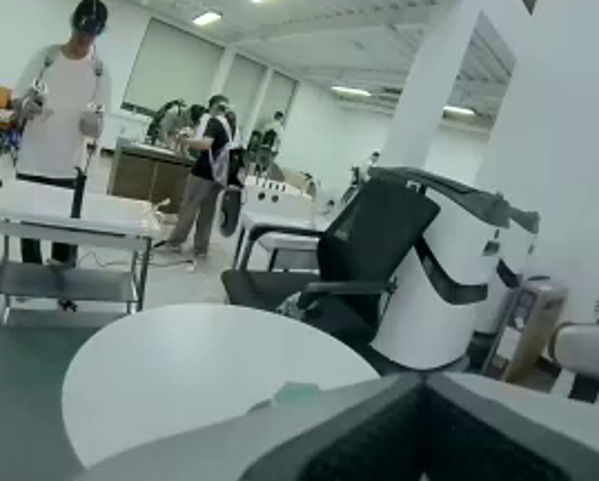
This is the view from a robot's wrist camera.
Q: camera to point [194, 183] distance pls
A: The depth is 3.19 m.
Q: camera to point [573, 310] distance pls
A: The depth is 1.72 m.
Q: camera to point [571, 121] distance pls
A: The depth is 1.85 m.
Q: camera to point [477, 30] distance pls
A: The depth is 2.13 m.
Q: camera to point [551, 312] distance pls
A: The depth is 1.65 m.
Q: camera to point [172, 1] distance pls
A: The depth is 4.78 m.
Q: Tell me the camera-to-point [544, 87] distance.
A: It's 2.06 m away.
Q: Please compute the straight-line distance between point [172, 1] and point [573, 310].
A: I get 6.55 m.
